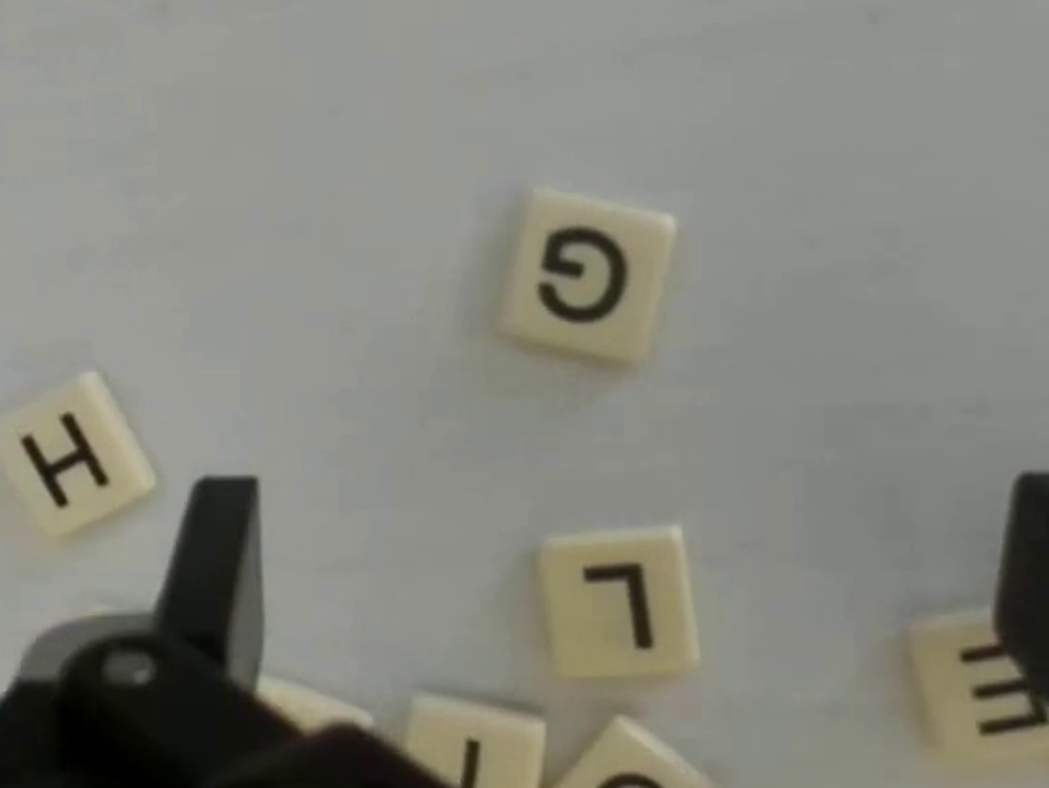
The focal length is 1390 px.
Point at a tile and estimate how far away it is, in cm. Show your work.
Pixel: (591, 254)
Edge pixels: (512, 260), (662, 293)
Apparent size = √((662 - 512)² + (293 - 260)²) = 154 px
True size ≈ 1.9 cm
Depth = focal length · true size / apparent size = 1390 · 1.9 / 154 = 17.1 cm
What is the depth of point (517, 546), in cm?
18.4
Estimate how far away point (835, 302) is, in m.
0.170
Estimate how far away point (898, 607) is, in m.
0.174
